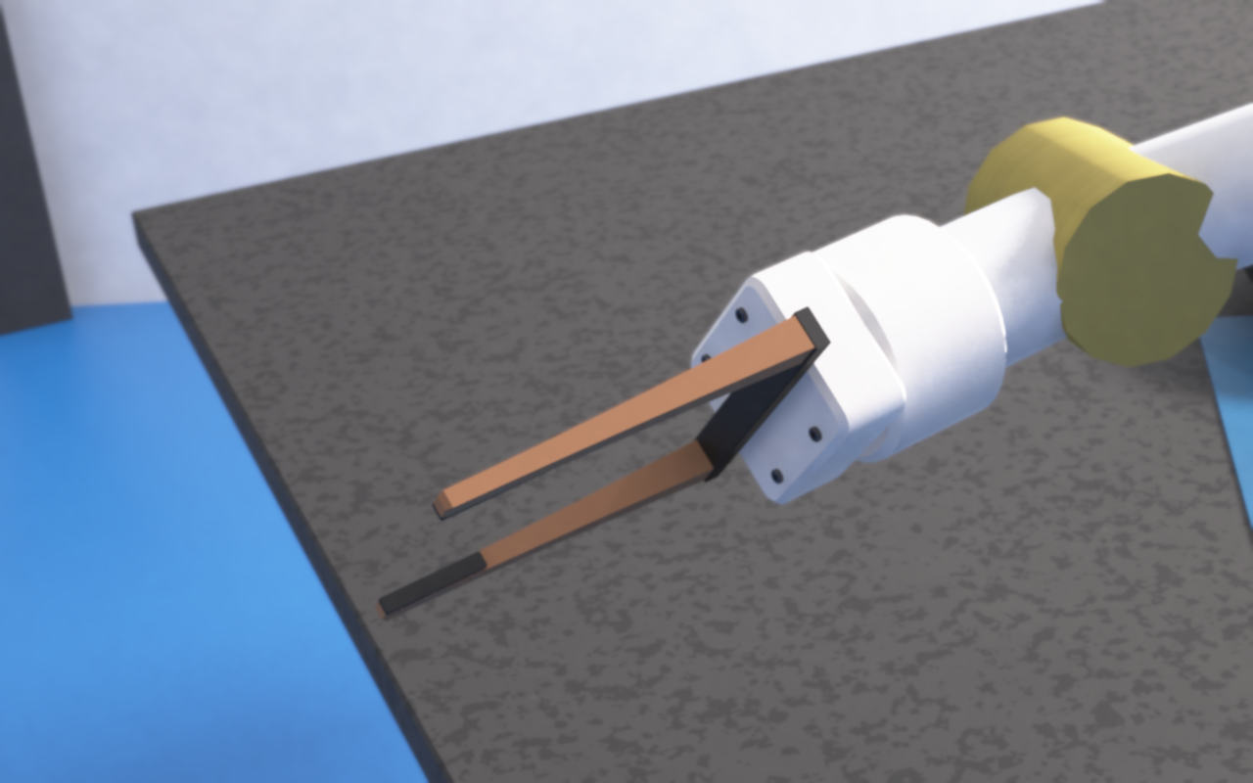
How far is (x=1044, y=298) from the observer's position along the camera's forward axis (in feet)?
2.330

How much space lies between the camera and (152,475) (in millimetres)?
3321

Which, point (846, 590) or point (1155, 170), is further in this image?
point (846, 590)

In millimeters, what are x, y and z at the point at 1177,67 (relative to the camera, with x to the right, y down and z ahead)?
(399, -235, 1607)

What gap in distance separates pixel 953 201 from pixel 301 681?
1.523 meters

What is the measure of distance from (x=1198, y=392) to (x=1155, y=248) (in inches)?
16.05

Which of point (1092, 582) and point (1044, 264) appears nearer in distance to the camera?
point (1044, 264)

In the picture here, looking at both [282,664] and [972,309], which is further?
[282,664]

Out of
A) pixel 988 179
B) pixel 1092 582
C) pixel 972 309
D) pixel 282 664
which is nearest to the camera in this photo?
pixel 972 309

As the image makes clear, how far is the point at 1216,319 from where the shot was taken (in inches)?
46.52

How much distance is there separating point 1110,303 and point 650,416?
185mm

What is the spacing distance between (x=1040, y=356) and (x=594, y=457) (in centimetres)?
24.5

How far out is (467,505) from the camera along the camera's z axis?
59.8 cm

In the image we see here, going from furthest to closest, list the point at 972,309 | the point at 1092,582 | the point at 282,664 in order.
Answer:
the point at 282,664
the point at 1092,582
the point at 972,309

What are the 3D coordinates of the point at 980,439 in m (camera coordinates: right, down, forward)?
(0.173, 0.024, 1.085)

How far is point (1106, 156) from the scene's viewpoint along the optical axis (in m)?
0.729

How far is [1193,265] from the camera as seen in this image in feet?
2.375

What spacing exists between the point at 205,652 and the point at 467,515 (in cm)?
181.5

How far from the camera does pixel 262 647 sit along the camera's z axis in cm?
280.3

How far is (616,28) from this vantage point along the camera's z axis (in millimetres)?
3677

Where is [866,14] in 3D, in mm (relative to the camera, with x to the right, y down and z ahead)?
(391, -614, 3608)

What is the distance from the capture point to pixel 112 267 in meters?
3.996

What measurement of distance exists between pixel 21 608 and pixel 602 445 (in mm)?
2507
